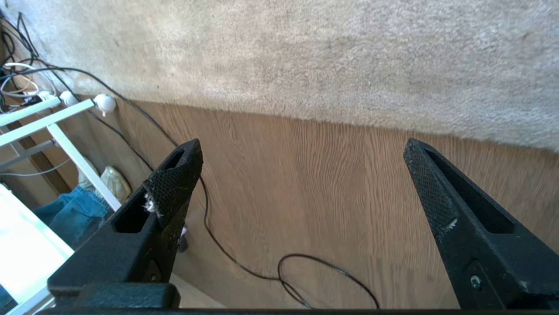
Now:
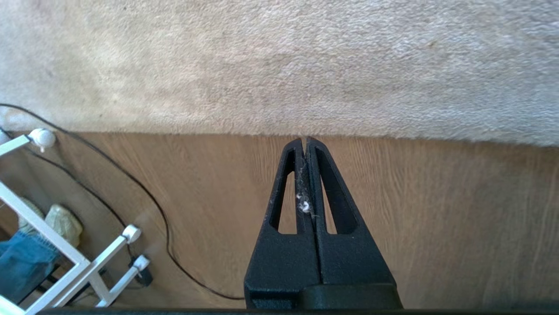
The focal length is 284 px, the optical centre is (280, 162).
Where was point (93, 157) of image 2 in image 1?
[146, 125]
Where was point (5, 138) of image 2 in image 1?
[74, 100]
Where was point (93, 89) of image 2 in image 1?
[154, 60]
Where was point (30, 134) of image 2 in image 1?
[95, 99]
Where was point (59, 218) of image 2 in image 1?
[111, 179]
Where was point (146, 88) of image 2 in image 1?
[203, 63]
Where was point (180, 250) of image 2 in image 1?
[216, 224]
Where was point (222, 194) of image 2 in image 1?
[263, 175]
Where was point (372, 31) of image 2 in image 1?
[454, 17]
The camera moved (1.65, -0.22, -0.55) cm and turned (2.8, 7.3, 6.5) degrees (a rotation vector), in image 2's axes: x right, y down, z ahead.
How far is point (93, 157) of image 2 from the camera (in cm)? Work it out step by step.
Match in image 1: (146, 125)
Lens distortion: small
With the camera's turn undone = (146, 125) rotated by (-2.8, -7.3, -6.5) degrees = (97, 155)
Shift in x = 97 - 93 = 4 px, too small to triangulate
Estimated depth ≈ 71.0 cm
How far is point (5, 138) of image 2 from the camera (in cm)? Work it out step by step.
Match in image 1: (74, 100)
Lens distortion: small
With the camera's turn undone = (74, 100) rotated by (-2.8, -7.3, -6.5) degrees = (9, 137)
Shift in x = 9 - 5 = 4 px, too small to triangulate
Estimated depth ≈ 80.8 cm
